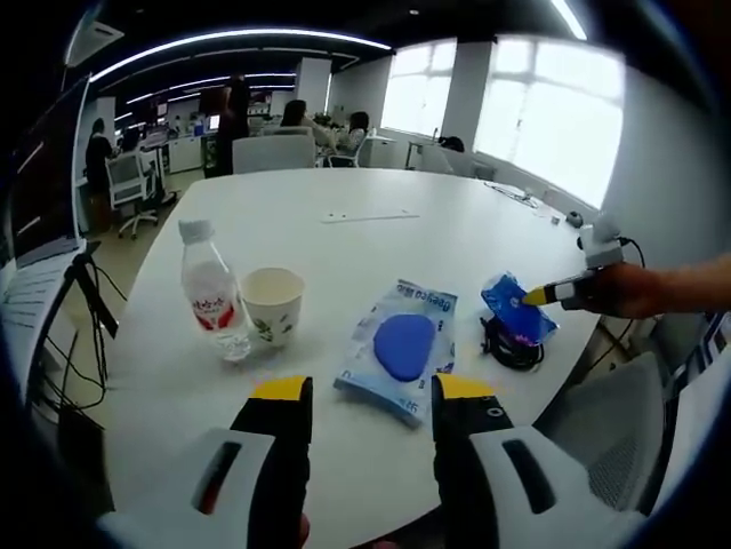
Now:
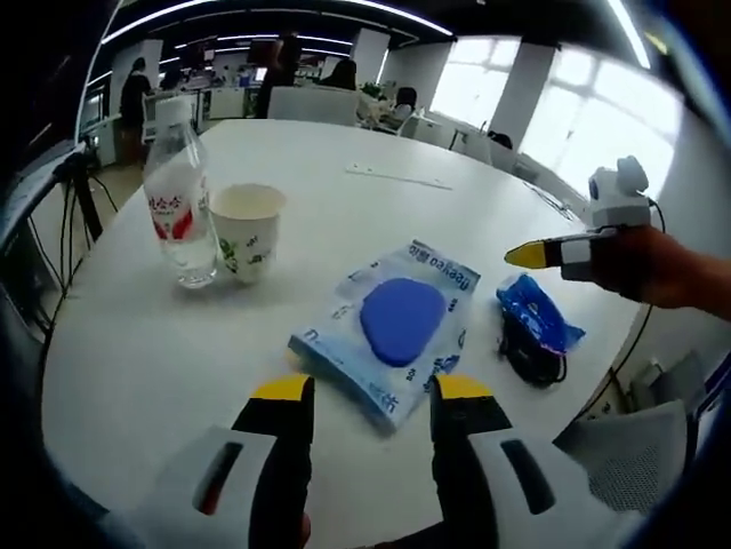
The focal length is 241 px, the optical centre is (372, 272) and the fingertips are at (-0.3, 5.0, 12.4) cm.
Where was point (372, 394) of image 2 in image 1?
[401, 404]
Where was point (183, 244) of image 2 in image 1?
[226, 330]
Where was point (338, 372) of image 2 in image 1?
[374, 395]
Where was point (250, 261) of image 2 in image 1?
[283, 331]
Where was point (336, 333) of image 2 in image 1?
[362, 368]
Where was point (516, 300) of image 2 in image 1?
[499, 297]
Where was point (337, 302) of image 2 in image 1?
[356, 346]
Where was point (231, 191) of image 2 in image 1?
[252, 279]
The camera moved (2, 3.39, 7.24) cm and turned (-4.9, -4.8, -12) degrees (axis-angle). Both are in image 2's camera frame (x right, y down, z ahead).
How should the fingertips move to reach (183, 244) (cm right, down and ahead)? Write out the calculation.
In image 1: (226, 330)
Lens distortion: too large to triangulate
Estimated depth ≈ 15.5 cm
Right of the camera ≈ -15.8 cm
Down from the camera ≈ -2.3 cm
From the fingertips = (right, down, depth) - fingertips = (-15.8, -2.3, 15.5) - (-0.3, 5.0, 12.4) = (-15.5, -7.3, 3.1) cm
Would closing now pinch that exact spot? no
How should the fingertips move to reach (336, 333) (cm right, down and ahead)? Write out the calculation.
In image 1: (362, 368)
Lens distortion: small
Corrected for the turn = (362, 368) rotated by (4.9, 4.8, 12) degrees = (365, 343)
Disparity in x = 365 - 336 = 29 px
Pixels from centre = 365 - 372 = -7 px
Depth = (focal length · move right - pixels from centre · move ahead) / disparity = (241 · 2 - (-7) · 7.24) / 29 = (482 - (-50.68)) / 29 = 532.68 / 29 = 18.4 cm
Right of the camera ≈ -2.8 cm
Down from the camera ≈ 4.8 cm
From the fingertips = (right, down, depth) - fingertips = (-2.8, 4.8, 18.4) - (-0.3, 5.0, 12.4) = (-2.5, -0.2, 6.0) cm
Would closing now pinch that exact spot? no
